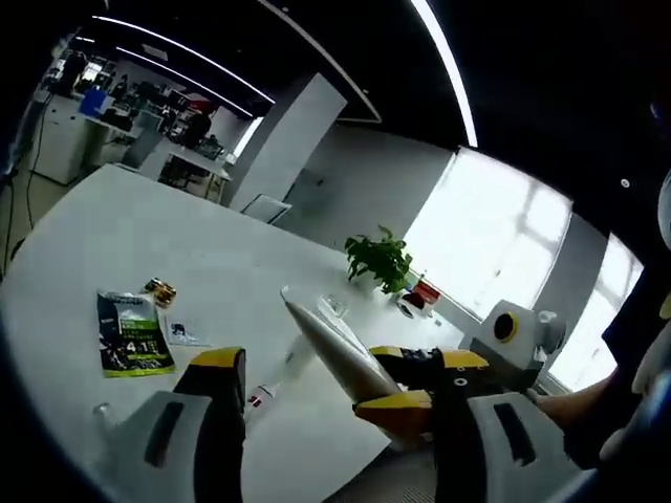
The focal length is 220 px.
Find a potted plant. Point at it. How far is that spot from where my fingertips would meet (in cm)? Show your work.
Where the fingertips would meet: at (336, 336), depth: about 12.4 cm
Potted plant: at (381, 261), depth: about 108.0 cm
Ahead = object depth - fingertip depth = 108.0 - 12.4 = 95.6 cm
Right of the fingertips: about 20.3 cm
Down from the fingertips: about 0.3 cm
Straight-line distance = sqrt(ahead^2 + right^2 + down^2) = sqrt(95.6^2 + 20.3^2 + 0.3^2) = 97.7 cm
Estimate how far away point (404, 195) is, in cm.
280.3
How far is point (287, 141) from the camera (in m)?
2.706
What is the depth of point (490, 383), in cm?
6.6
